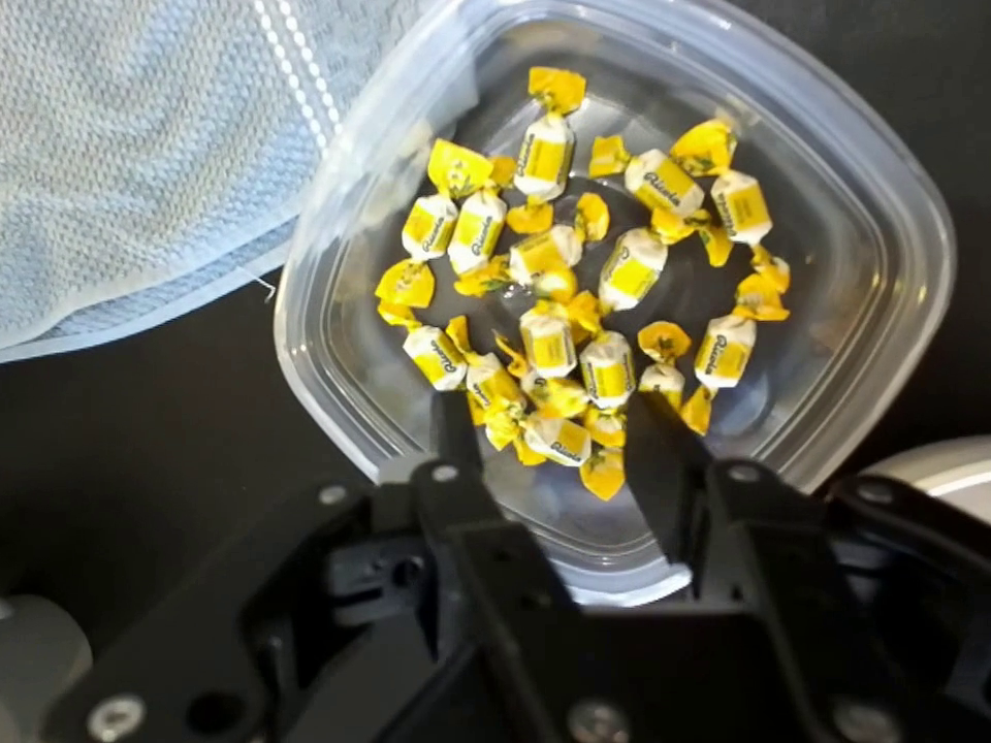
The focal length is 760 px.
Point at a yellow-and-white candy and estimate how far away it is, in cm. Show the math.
Pixel: (635, 264)
Endpoints: (610, 311), (651, 234)
Apparent span = √((651 - 610)² + (311 - 234)²) = 87 px
True span ≈ 2.9 cm
Depth = focal length · true span / apparent span = 760 · 2.9 / 87 = 25.3 cm
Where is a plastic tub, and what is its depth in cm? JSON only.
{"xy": [681, 63], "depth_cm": 20.3}
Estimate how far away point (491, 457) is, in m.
0.283
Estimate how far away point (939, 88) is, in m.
0.230
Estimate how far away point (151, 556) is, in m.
0.363
